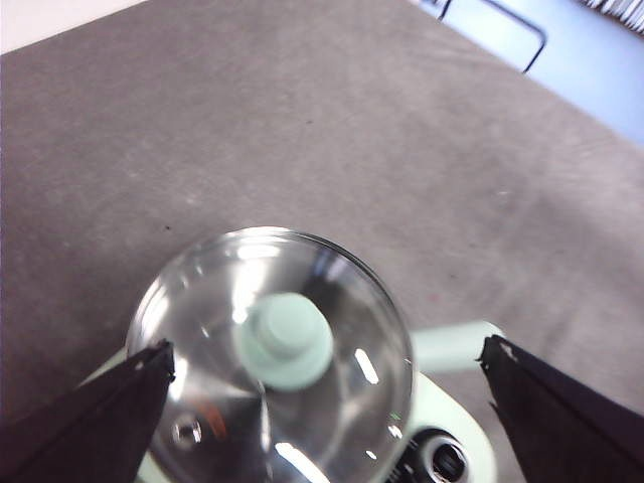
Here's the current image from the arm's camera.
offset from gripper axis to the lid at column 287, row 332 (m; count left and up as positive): (0.021, -0.046)
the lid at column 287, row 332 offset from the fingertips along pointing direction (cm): 8.4
